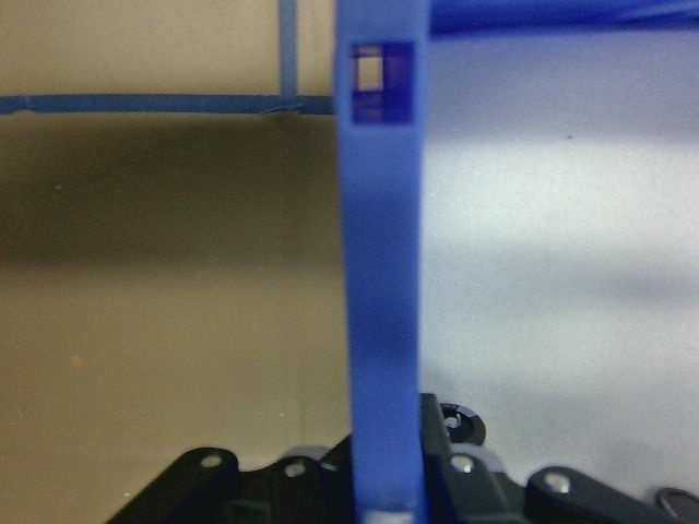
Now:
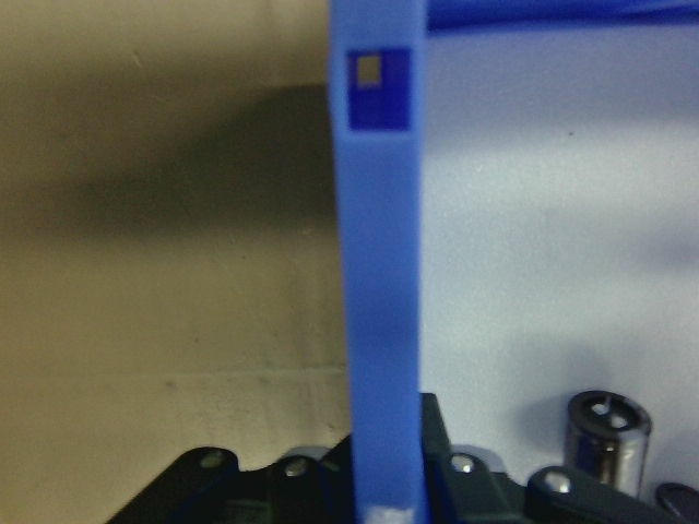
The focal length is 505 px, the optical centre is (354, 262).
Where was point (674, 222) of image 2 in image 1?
out of view
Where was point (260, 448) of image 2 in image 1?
out of view
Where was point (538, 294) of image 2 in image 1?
out of view
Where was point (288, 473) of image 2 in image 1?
on the gripper
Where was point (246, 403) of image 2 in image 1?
hidden
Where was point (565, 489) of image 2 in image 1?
on the gripper
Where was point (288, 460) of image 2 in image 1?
on the gripper
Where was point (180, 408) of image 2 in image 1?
hidden
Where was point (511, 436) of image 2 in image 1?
out of view
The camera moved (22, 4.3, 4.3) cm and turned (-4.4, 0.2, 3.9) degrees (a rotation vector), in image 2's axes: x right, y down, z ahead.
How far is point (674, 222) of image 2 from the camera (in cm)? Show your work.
Same point in image 1: out of view, so can't triangulate
Depth ≈ 27.2 cm
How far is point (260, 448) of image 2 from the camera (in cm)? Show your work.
Same point in image 1: out of view, so can't triangulate
Depth ≈ 33.3 cm
